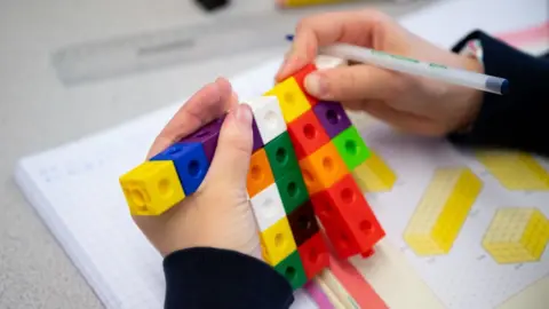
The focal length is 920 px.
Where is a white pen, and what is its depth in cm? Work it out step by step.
Position in the image: (418, 68)
Endpoints: (287, 38), (507, 88)
Size in the image = √((507 − 287)² + (88 − 38)²) = 226 px
Real size ≈ 14.0 cm
Distance from the camera = focal length × real size / size in the image = 920 × 14.0 / 226 = 57.0 cm
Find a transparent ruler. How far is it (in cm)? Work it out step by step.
Position in the image: (168, 47)
Endpoints: (56, 68), (294, 24)
Size in the image = √((294 − 56)² + (68 − 24)²) = 242 px
Real size ≈ 19.2 cm
Distance from the camera = focal length × real size / size in the image = 920 × 19.2 / 242 = 73.0 cm
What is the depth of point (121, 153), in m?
0.644
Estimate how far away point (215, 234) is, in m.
0.511
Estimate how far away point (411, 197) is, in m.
0.627
